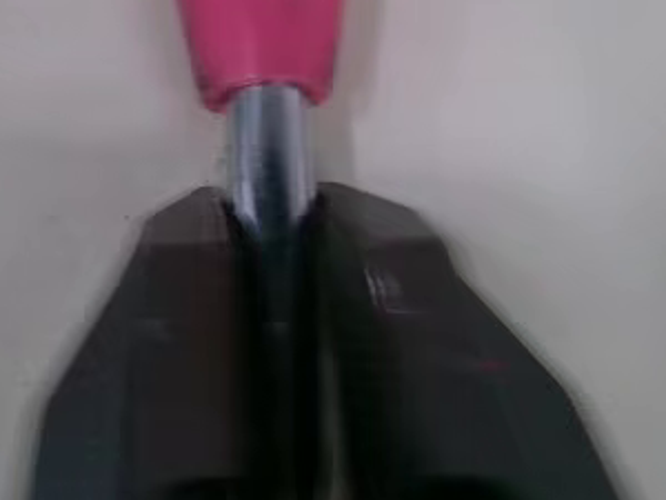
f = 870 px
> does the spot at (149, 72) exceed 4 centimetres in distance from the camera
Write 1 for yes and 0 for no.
1
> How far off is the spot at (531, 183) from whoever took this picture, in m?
0.108 metres or so.
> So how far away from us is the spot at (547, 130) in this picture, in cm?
I'd estimate 10.9 centimetres.
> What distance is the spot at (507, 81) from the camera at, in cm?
11.1 centimetres or so.
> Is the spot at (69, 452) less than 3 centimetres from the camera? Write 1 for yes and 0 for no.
0
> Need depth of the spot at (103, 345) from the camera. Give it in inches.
Looks like 2.8 inches.
